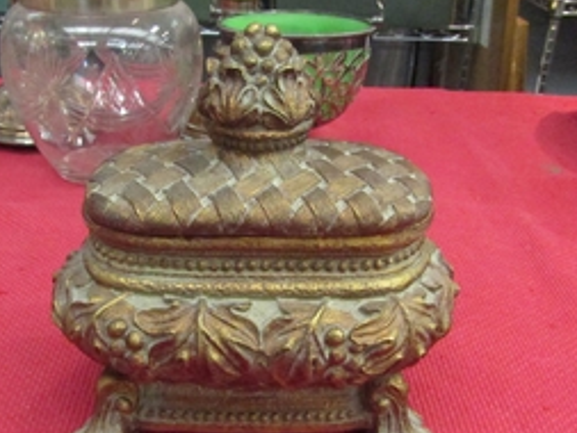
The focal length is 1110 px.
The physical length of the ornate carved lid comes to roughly 13.3 centimetres.
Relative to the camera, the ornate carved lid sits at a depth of 46.8 centimetres.
